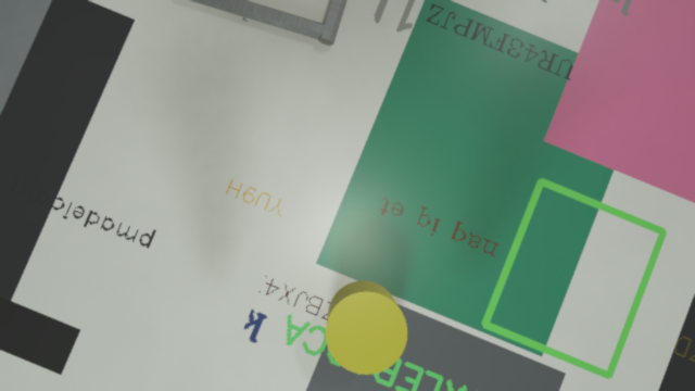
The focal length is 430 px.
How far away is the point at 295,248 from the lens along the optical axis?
7.42 inches

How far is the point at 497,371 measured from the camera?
7.39 inches

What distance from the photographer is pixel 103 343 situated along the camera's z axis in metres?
0.186

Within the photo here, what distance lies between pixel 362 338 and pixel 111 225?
11.9 centimetres

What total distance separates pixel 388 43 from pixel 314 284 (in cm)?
11.1

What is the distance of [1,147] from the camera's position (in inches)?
7.41

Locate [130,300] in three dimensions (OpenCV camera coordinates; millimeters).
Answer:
(-94, 45, 187)

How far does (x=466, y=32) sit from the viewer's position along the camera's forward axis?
0.634ft

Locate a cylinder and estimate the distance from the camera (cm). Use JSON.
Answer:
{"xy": [365, 328], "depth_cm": 16.2}

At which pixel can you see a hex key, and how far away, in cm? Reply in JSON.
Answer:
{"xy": [286, 19], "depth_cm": 18.6}

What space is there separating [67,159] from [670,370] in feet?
0.919

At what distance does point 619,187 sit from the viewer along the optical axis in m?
0.192

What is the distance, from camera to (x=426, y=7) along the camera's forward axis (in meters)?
0.193

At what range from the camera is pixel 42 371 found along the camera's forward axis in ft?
0.607

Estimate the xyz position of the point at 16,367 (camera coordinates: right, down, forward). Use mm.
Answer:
(-142, 74, 185)

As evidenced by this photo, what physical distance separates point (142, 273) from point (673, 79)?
25.1 cm
